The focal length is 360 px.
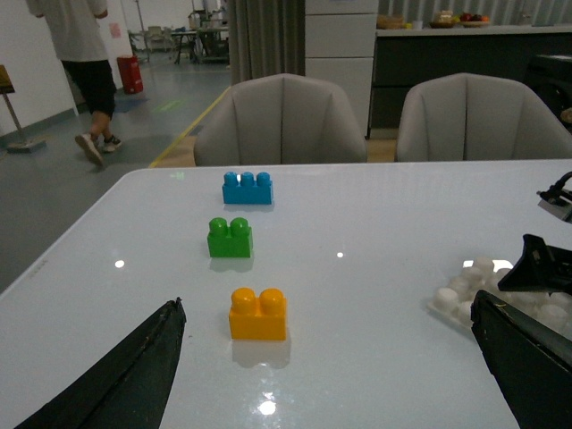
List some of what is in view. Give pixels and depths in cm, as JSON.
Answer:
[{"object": "yellow block", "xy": [257, 315], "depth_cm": 39.5}]

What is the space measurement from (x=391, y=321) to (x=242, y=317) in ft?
0.595

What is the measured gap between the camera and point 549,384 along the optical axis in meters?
0.074

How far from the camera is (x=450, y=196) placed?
0.733 m

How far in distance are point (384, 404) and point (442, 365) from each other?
0.083 m

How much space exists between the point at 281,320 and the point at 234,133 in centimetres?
76.5

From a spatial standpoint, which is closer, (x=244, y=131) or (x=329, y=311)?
(x=329, y=311)

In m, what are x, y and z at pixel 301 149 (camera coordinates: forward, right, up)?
(1.046, 0.046, 0.205)

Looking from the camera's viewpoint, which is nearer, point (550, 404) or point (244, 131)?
point (550, 404)

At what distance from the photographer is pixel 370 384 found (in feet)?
1.191

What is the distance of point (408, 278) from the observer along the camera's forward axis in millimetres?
503

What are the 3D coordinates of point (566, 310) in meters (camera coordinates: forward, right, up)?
(0.411, 0.326, -0.106)

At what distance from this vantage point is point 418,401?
13.60 inches

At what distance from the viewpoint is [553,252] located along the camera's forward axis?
372 mm

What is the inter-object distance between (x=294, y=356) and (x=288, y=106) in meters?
0.787

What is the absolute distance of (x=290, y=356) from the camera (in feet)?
1.296

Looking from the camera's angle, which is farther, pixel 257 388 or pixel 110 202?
pixel 110 202

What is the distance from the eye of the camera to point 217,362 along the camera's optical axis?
390 millimetres
